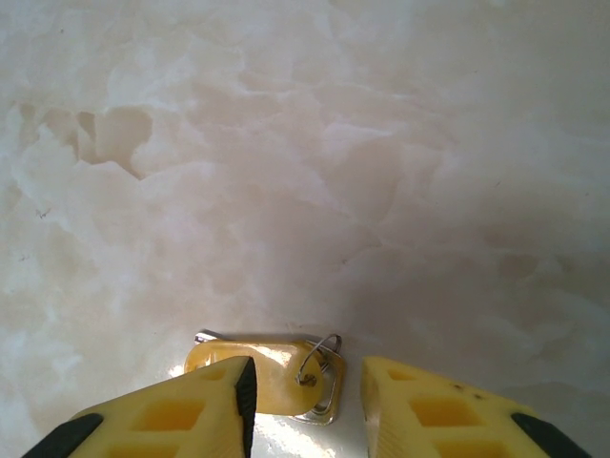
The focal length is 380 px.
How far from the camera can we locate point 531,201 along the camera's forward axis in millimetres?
103

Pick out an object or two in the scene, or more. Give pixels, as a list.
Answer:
- small silvery wire ring (319, 355)

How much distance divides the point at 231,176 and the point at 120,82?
0.224 ft

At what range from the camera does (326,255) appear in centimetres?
11.8

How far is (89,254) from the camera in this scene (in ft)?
0.481

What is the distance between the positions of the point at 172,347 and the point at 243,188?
0.200ft

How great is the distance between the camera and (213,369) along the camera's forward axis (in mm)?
83

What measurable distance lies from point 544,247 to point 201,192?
109 mm

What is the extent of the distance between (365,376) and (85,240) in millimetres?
121

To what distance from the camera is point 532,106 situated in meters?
0.106

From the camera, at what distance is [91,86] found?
6.18 inches

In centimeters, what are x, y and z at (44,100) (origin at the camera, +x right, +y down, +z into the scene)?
(-11.6, -5.9, 16.4)

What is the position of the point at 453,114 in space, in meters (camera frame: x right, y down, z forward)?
(0.044, -0.036, 0.112)

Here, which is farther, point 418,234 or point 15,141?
point 15,141

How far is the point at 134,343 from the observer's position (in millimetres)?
135

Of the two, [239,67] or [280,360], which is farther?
[239,67]

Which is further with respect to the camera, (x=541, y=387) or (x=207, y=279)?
(x=207, y=279)

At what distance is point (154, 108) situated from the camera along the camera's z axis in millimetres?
145
